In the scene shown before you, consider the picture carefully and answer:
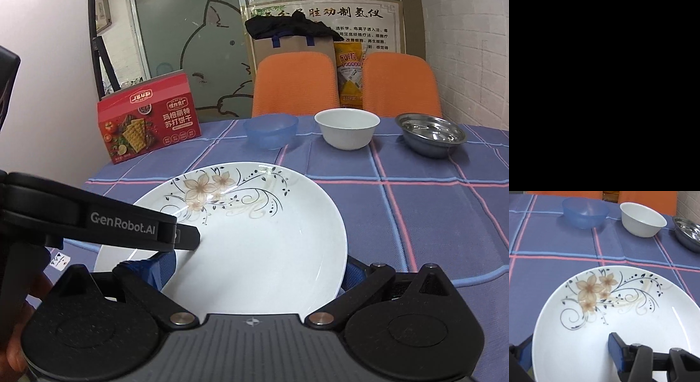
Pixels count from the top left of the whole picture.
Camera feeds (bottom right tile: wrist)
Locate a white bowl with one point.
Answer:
[643,219]

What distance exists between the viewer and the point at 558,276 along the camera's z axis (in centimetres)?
27.0

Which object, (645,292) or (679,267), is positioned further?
(679,267)

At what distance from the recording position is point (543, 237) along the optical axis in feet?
1.073

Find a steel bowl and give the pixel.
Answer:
(694,234)

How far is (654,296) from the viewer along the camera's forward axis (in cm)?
19.8

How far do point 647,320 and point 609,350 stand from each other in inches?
2.16

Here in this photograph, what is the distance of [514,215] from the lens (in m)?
0.362

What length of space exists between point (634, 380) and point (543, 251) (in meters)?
0.278

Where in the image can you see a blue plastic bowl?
(585, 212)

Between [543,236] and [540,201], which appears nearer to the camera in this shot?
[543,236]

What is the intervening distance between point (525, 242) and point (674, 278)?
288mm

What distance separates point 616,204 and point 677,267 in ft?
0.943

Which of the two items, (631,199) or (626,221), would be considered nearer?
(626,221)

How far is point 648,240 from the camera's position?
0.418 m

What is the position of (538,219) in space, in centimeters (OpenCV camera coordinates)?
(-14.2, -14.8, 36.7)

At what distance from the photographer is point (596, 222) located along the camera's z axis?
369mm

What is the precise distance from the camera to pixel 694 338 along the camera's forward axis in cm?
17.5

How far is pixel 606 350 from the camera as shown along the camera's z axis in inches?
6.42

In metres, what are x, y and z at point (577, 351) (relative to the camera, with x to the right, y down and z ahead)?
(-0.022, 0.056, 0.152)
